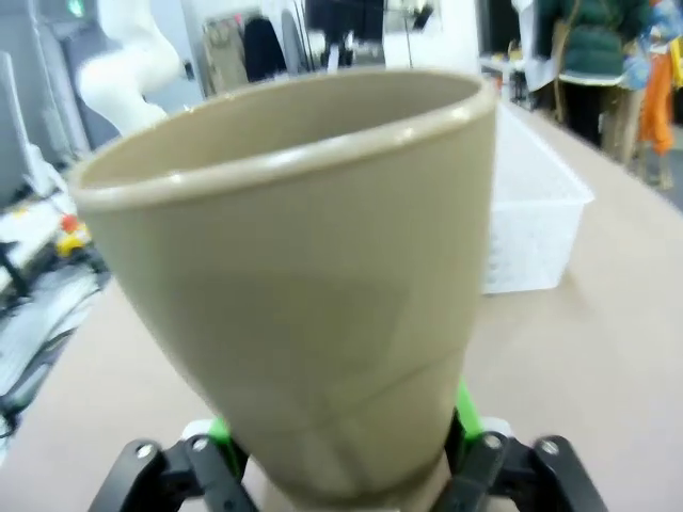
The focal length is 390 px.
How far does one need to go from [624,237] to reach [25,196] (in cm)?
328.6

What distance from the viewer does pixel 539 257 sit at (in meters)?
0.222

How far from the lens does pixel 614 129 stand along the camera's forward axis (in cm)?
163.6

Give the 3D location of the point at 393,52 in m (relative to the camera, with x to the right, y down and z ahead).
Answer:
(0.472, -2.092, 3.295)

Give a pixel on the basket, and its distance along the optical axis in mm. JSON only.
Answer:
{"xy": [534, 213], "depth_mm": 197}

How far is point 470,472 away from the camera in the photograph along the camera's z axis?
0.261 ft

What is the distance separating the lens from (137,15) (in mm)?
564

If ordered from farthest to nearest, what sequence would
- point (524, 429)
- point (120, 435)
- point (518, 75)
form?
point (518, 75)
point (120, 435)
point (524, 429)

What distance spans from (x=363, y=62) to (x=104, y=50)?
109.13 inches

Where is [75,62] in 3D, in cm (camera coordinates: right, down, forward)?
(-296.5, -230.2, 308.5)

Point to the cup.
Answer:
(310, 267)

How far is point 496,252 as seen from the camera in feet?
0.728

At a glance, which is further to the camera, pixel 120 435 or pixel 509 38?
pixel 509 38

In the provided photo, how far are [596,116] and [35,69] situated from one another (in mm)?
4104

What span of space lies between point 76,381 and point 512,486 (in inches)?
11.32

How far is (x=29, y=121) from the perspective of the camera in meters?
2.287

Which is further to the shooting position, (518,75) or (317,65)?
(317,65)

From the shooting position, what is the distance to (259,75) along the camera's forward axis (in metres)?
3.402

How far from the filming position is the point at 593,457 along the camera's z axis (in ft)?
0.464
